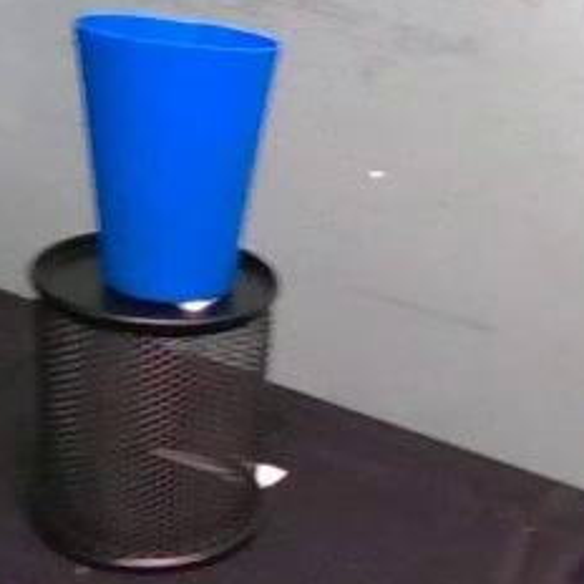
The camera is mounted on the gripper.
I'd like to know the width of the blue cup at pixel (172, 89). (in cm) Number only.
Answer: 5.0
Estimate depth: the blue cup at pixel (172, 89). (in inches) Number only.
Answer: 11.2
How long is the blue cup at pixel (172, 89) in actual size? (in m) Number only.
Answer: 0.094
